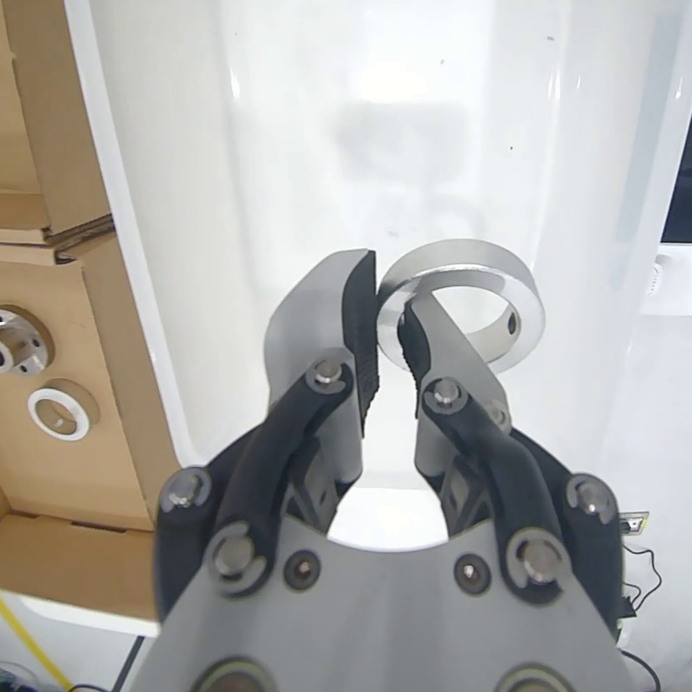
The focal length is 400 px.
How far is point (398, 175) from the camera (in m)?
0.221
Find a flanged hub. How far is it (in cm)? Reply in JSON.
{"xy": [12, 340], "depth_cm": 26.5}
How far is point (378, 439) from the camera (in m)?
0.298
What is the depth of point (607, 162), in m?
0.213
